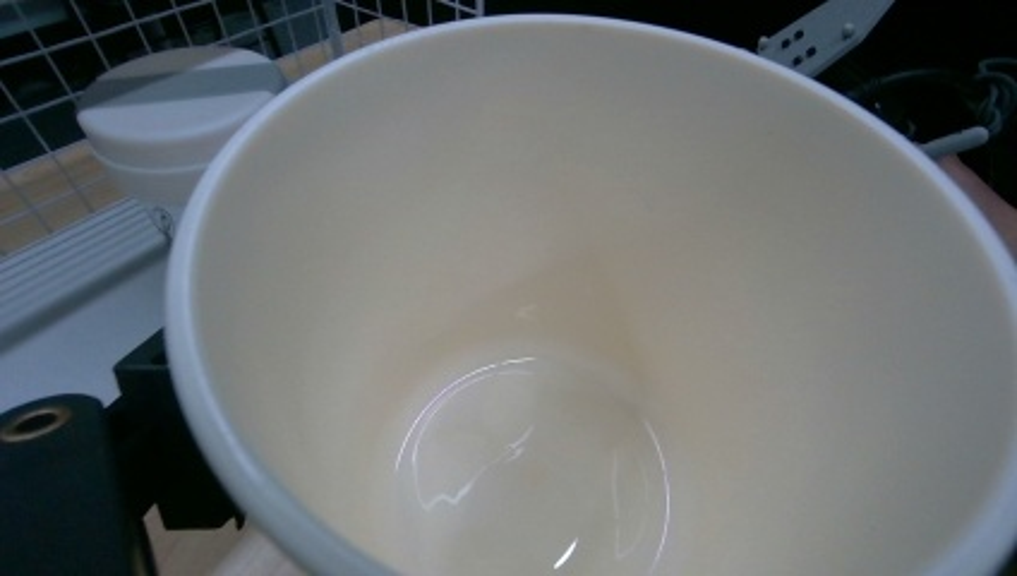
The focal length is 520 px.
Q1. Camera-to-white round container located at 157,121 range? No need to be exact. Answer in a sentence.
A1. The z-distance from the camera to the white round container located at 157,121 is 195 mm.

